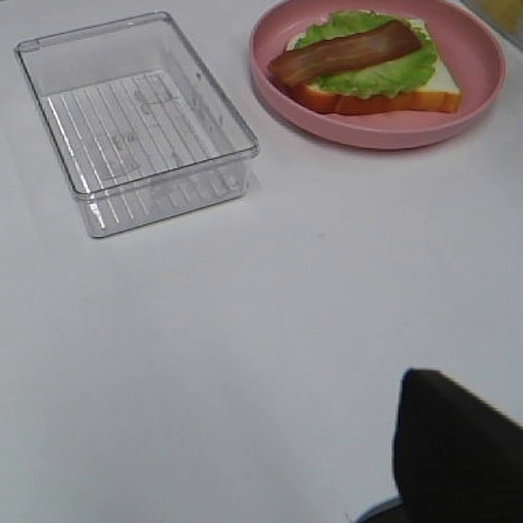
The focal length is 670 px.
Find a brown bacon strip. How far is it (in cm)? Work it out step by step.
Location: (393, 40)
Edge pixels: (271, 75), (413, 34)
Size in pixels = √((413 - 271)² + (75 - 34)²) = 148 px
True size ≈ 12.7 cm
Depth = focal length × true size / size in pixels = 670 × 12.7 / 148 = 57.5 cm
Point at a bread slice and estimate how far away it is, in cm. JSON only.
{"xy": [438, 95], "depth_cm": 54.1}
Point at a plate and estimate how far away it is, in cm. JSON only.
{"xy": [471, 54], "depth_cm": 58.2}
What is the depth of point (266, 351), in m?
0.413
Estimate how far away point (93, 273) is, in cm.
45.4
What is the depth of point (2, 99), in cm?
57.6
